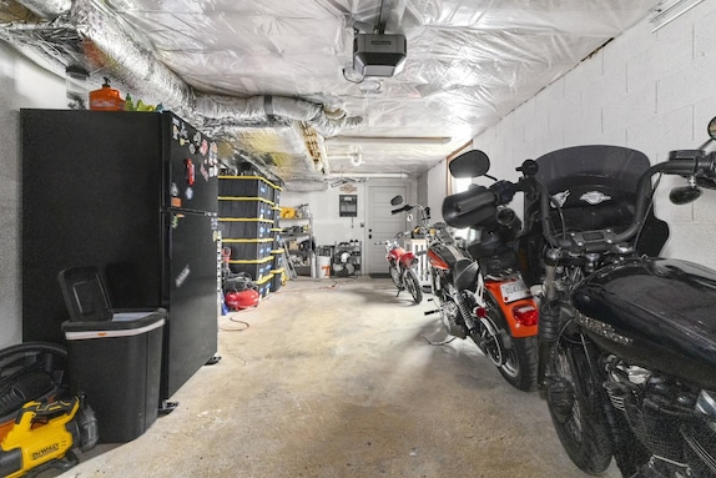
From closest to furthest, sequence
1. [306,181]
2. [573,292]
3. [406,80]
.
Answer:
[573,292] < [406,80] < [306,181]

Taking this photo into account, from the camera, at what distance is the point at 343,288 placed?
18.0ft

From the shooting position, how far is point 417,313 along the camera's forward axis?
371 cm

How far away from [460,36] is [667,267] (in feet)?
6.19

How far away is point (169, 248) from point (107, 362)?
58 cm

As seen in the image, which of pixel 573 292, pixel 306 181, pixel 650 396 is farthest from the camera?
pixel 306 181

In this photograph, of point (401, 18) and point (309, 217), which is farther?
point (309, 217)

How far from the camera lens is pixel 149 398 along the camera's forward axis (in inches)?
59.8

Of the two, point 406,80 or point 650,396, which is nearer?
point 650,396

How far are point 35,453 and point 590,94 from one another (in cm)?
351

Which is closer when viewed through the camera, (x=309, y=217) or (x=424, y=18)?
(x=424, y=18)

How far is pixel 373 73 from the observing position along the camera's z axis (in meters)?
2.05

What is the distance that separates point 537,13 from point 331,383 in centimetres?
244

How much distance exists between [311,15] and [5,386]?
2250 millimetres

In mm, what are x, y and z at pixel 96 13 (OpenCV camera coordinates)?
(-1309, -1130, 1655)

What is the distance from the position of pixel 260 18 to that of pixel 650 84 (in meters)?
2.25

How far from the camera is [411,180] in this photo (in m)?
7.44

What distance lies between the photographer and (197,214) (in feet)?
6.64

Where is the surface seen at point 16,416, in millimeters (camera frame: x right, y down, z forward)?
(-1306, 680, 1251)

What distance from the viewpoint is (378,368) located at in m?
2.21

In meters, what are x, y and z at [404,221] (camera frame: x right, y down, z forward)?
(1.09, -0.40, 7.44)

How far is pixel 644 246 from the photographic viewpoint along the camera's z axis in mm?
1146

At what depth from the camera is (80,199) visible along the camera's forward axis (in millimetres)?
1685
